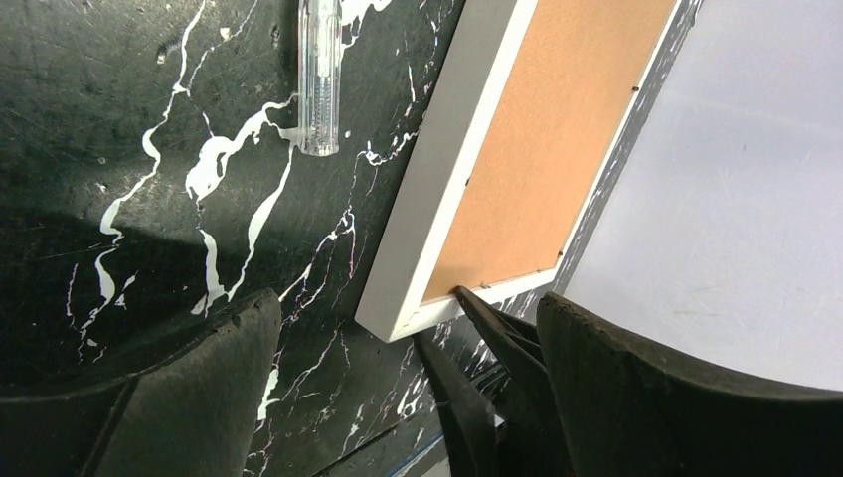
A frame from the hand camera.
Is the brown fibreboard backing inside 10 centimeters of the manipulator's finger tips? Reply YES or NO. NO
